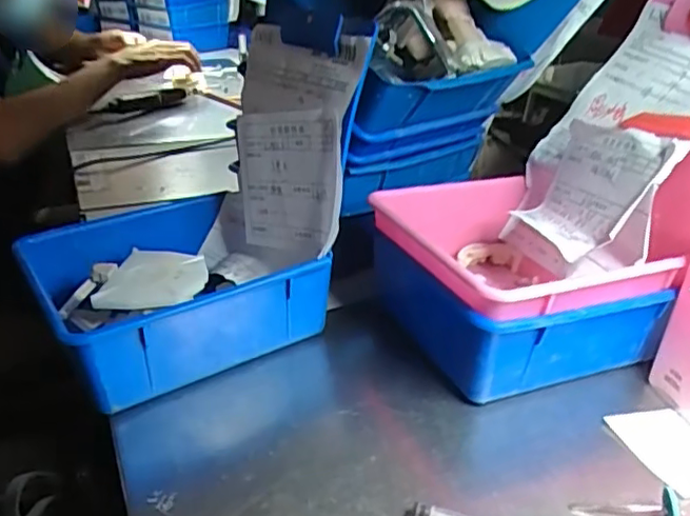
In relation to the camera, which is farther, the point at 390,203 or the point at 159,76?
the point at 159,76

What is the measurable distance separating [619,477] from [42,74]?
103.2 centimetres

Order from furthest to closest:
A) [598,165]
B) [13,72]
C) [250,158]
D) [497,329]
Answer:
[13,72] > [250,158] > [598,165] > [497,329]

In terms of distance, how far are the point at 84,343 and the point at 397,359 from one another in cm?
19.6

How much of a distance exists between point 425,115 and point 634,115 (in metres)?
0.147

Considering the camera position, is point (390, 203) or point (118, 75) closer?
point (390, 203)

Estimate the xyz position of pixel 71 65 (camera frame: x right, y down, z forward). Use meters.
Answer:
(-0.512, -0.359, 1.198)

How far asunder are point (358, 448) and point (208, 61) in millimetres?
1089

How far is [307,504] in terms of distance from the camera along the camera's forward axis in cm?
31.8

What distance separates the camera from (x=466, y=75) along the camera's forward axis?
1.595ft

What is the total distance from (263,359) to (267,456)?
82 mm

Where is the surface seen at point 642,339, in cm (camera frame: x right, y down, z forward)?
(19.2, 5.3, 41.8)

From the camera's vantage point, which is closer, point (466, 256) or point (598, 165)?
point (598, 165)

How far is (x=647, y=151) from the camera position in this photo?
38.6 centimetres

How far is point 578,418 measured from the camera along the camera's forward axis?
386mm

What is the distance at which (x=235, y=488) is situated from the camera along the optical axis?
1.081 ft

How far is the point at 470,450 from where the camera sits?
35.5cm

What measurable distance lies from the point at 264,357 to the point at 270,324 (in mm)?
24

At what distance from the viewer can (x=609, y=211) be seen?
0.395 metres

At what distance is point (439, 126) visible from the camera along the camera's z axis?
0.520m

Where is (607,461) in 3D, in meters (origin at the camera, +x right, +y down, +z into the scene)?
(0.143, 0.111, 0.351)

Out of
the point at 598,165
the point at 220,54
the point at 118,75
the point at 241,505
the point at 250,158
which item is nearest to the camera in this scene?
the point at 241,505

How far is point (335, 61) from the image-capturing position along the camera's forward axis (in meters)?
0.418
